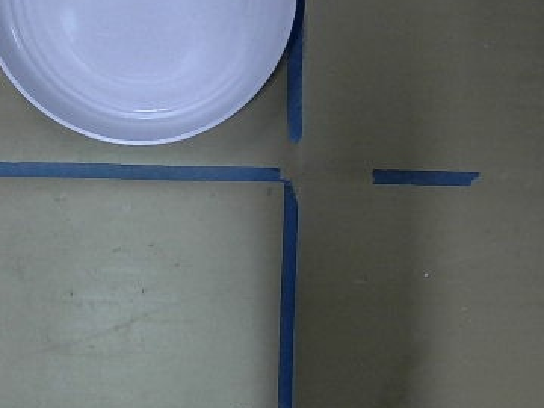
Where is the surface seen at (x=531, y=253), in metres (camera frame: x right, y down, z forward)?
(0.184, 0.035, 0.493)

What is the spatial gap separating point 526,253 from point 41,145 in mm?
345

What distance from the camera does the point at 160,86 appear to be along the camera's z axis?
46.6 cm

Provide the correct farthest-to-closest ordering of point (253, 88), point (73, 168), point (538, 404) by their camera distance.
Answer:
point (538, 404) > point (73, 168) > point (253, 88)

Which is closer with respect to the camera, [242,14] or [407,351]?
[242,14]

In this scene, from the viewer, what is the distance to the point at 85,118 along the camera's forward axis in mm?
458

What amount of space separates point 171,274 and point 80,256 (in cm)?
6.4

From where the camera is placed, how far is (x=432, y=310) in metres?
0.50

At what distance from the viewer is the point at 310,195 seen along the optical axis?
0.48 m

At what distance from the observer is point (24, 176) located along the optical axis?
0.48m

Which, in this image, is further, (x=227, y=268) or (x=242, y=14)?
(x=227, y=268)

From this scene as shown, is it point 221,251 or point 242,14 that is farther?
point 221,251

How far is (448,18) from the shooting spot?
46.8cm

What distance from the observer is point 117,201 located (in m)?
0.48

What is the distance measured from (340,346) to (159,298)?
0.437 ft

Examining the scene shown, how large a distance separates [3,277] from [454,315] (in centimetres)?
31.8

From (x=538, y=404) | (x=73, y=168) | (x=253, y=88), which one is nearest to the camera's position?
(x=253, y=88)

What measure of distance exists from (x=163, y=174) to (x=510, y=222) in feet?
0.80

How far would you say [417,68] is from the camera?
47.2 centimetres

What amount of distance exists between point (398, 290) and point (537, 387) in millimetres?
127

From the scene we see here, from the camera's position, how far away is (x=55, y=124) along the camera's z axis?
47.4 centimetres

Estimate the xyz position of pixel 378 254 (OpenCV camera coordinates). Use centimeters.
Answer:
(7.5, 3.6, 49.1)

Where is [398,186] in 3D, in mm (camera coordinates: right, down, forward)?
(88, -12, 484)
